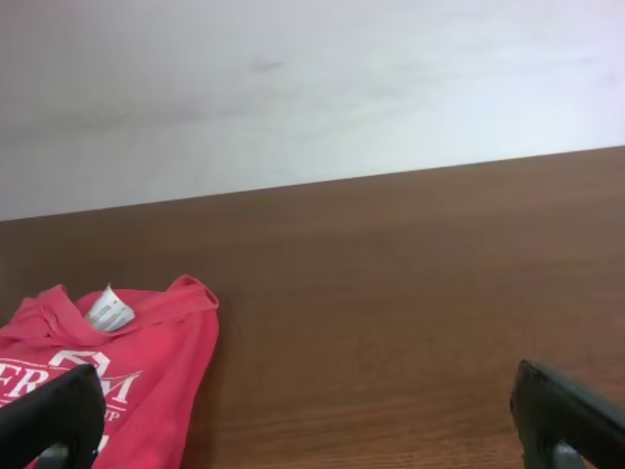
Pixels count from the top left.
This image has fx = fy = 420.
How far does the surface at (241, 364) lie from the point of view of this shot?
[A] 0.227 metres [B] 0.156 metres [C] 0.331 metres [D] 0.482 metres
C
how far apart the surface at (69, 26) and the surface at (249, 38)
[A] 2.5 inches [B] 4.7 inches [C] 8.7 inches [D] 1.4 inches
C
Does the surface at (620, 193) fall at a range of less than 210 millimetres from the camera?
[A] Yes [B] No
B
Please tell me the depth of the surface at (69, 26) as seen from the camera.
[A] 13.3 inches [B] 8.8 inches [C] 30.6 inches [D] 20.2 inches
D
